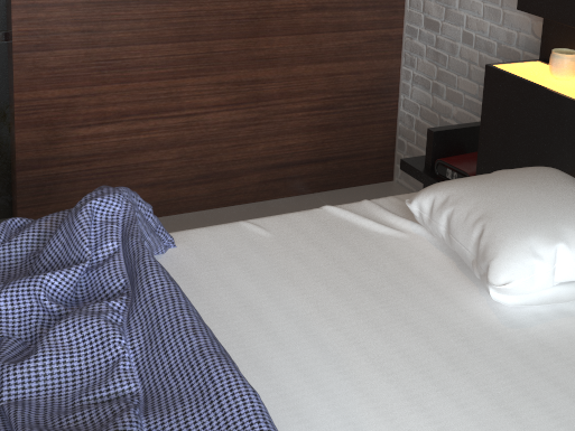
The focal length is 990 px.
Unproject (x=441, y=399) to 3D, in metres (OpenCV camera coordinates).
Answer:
(0.29, 0.34, 1.93)

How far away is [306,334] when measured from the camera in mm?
2146

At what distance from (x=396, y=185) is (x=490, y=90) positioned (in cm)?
120

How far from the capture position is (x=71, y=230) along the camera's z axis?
2092 mm

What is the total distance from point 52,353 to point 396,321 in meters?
0.74

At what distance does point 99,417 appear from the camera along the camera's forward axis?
5.57ft

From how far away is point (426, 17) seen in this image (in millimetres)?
3771

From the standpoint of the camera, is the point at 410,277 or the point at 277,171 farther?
the point at 277,171

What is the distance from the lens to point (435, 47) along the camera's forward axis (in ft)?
12.3

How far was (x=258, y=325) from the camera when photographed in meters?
2.18

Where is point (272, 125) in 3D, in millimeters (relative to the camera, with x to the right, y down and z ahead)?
(-57, -344, 3843)

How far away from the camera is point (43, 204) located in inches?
141

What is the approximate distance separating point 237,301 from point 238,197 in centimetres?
165

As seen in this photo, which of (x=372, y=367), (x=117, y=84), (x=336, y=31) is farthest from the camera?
(x=336, y=31)

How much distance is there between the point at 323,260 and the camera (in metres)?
2.47

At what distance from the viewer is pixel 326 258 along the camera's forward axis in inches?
97.7

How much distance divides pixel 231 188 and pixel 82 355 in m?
2.07

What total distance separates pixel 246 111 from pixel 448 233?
1499 millimetres

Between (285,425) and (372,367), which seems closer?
(285,425)

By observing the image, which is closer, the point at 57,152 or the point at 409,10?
the point at 57,152

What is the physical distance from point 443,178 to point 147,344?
1743 millimetres

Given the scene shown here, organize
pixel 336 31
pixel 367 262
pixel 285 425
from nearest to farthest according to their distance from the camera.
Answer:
1. pixel 285 425
2. pixel 367 262
3. pixel 336 31

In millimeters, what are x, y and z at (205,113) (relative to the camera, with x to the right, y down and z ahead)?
(-303, -377, 3703)
